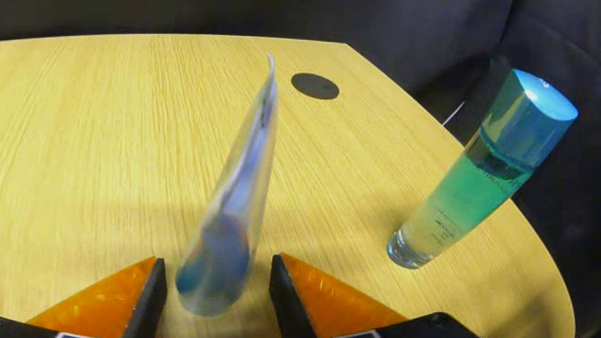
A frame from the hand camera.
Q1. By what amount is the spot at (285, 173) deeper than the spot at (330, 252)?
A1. 3.7 cm

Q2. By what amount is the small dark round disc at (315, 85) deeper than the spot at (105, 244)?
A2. 18.9 cm

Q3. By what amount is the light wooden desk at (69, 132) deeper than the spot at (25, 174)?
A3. 3.7 cm

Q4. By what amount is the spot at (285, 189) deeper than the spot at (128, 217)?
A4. 5.3 cm

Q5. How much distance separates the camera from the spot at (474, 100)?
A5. 59.3 cm

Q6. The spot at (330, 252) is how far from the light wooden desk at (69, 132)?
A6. 19.7 cm

